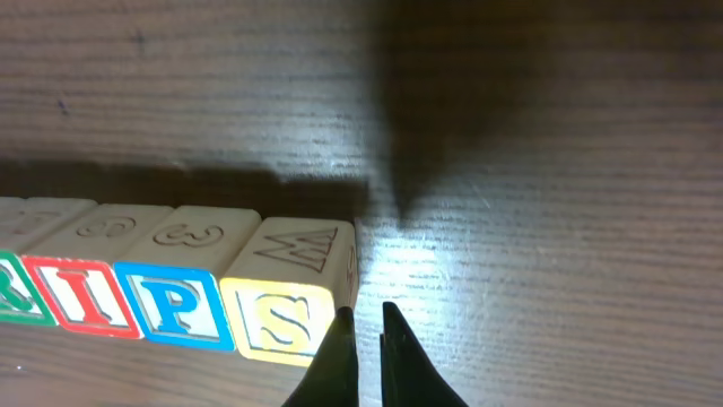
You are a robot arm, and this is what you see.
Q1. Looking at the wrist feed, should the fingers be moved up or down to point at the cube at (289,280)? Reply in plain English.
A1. It has to go up to point at the cube at (289,280).

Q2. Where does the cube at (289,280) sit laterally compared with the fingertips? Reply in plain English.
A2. 16 millimetres left, approximately.

